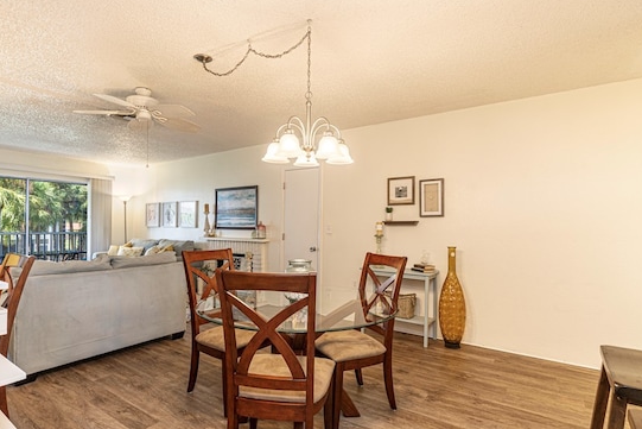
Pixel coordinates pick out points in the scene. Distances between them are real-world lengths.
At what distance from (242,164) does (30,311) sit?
141 inches

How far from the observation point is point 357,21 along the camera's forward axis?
2125mm

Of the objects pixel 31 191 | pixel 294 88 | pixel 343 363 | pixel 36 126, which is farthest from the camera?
pixel 31 191

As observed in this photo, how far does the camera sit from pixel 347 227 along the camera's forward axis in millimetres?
4423

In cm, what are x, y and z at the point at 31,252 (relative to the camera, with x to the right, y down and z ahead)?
(-539, 71, 633)

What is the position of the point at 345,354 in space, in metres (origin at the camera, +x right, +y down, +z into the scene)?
(0.15, 0.83, 2.03)

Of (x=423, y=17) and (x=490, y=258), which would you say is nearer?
(x=423, y=17)

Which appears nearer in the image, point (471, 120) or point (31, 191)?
point (471, 120)

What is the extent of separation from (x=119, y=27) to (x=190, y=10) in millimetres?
553

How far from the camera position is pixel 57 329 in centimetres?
269

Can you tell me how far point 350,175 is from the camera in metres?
4.42

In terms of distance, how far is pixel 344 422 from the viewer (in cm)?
210

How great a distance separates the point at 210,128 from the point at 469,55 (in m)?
3.15

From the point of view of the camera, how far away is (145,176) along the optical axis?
725 centimetres

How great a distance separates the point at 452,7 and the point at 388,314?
5.84ft

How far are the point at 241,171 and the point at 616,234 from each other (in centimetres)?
472

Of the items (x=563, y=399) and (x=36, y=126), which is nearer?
(x=563, y=399)

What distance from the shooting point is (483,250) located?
11.6 ft

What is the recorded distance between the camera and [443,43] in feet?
7.79

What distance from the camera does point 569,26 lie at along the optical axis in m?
2.20

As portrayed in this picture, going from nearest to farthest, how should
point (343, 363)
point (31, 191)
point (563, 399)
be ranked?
point (343, 363) → point (563, 399) → point (31, 191)

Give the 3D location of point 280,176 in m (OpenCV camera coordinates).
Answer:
(-0.60, -0.56, 5.16)

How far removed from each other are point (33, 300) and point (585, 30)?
4.23 meters
